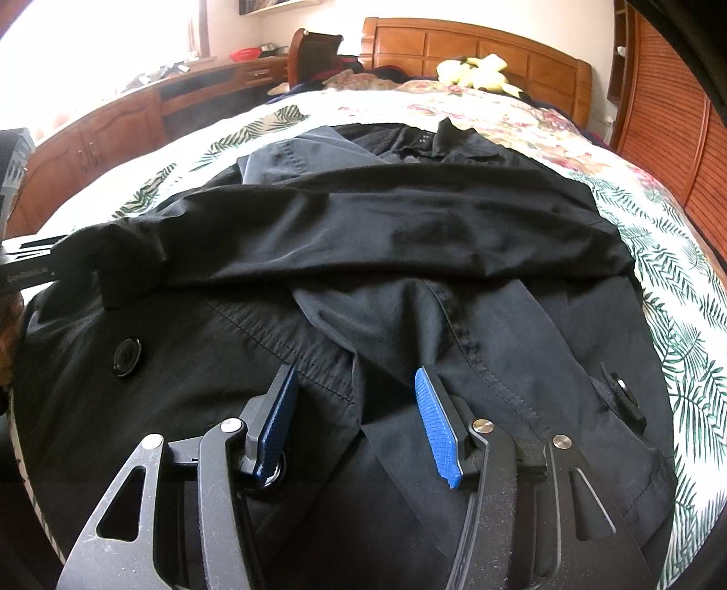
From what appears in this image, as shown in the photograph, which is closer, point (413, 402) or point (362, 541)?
point (362, 541)

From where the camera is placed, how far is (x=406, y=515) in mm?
85

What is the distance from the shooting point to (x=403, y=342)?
13.2cm

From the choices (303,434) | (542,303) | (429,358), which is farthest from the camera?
(542,303)

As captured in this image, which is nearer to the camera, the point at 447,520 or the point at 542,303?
the point at 447,520

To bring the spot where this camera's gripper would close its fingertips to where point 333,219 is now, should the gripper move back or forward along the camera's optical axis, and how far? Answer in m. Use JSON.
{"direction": "forward", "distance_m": 0.047}

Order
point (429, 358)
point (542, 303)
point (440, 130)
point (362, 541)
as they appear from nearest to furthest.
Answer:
point (362, 541), point (429, 358), point (542, 303), point (440, 130)

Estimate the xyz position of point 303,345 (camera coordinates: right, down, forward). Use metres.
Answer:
(-0.026, 0.022, 0.135)

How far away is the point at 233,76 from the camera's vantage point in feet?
3.334

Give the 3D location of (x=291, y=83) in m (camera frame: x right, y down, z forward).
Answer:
(-0.293, -0.988, 0.960)

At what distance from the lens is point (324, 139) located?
31.9 cm

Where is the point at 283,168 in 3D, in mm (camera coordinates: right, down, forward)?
(-80, -146, 277)

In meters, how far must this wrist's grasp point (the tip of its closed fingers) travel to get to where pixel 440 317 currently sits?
0.052

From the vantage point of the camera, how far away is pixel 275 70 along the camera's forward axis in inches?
48.46

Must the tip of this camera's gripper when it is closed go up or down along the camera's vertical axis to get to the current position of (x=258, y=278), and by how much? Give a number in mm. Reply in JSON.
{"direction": "up", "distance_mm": 49}

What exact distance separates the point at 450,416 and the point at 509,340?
7.2 centimetres

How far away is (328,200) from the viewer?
0.188 metres

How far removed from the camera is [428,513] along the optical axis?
83mm

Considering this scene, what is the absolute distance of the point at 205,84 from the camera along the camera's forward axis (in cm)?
90.4

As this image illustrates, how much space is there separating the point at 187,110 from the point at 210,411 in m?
1.409

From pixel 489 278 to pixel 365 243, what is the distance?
0.077 meters

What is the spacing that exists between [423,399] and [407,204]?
0.435ft

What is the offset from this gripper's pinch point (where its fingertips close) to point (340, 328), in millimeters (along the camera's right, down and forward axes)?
(-9, -23, 4)

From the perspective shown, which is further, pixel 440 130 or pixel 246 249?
pixel 440 130

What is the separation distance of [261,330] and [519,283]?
0.155 metres

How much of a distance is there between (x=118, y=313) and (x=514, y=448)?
207 millimetres

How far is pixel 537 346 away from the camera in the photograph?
126mm
